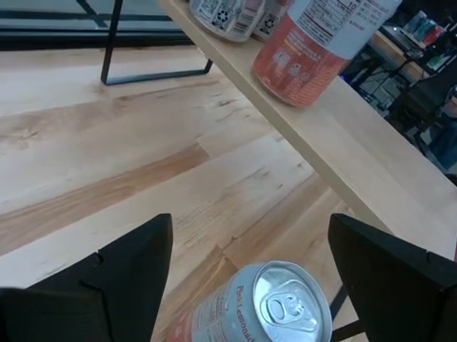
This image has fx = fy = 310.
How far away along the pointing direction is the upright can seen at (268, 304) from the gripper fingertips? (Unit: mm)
34 mm

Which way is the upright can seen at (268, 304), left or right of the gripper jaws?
right

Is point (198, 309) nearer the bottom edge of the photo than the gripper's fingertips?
yes

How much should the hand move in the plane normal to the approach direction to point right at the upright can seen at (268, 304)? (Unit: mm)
right 14 mm / down 68 mm

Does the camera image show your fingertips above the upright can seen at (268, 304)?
yes

